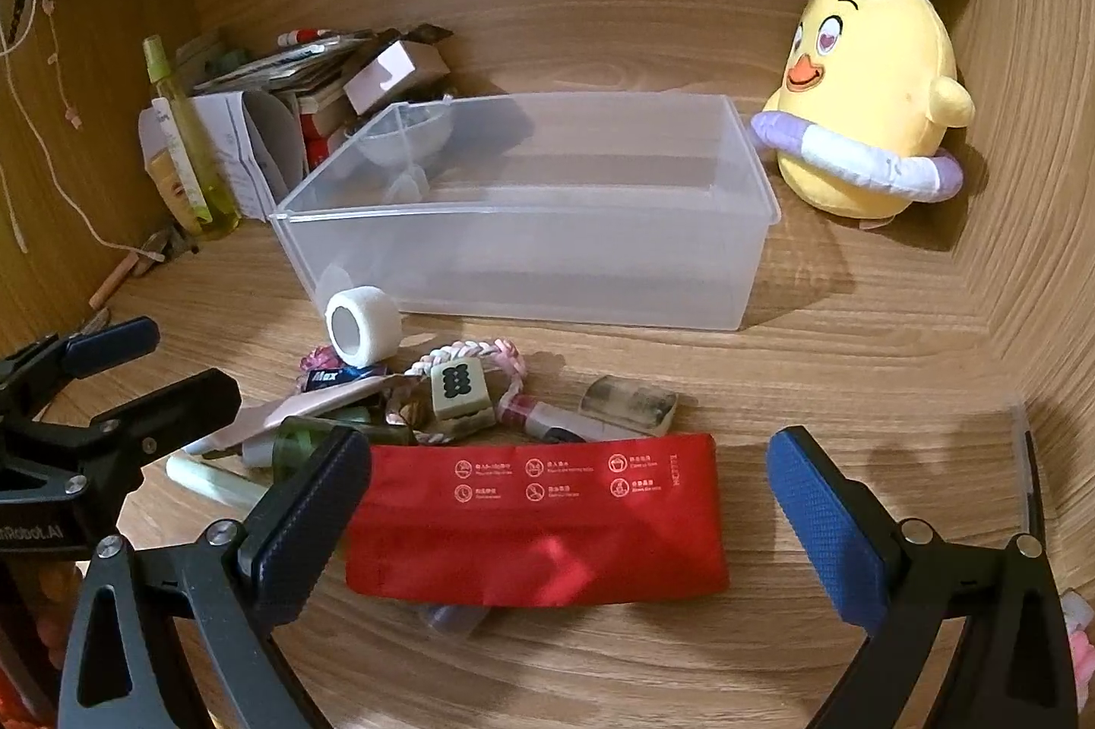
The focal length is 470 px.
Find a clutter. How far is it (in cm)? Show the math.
Position in the image: (645, 408)
Edge pixels: (587, 390), (673, 417)
Apparent span = √((673 - 587)² + (417 - 390)²) = 90 px
True span ≈ 3.9 cm
Distance from the camera = focal length × true span / apparent span = 470 × 3.9 / 90 = 20.4 cm
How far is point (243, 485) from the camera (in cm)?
16.9
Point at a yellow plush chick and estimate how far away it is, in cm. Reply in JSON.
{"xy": [869, 72], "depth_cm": 21.2}
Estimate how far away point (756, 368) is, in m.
0.22
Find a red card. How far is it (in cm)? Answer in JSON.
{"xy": [615, 521], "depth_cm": 13.4}
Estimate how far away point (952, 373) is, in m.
0.19
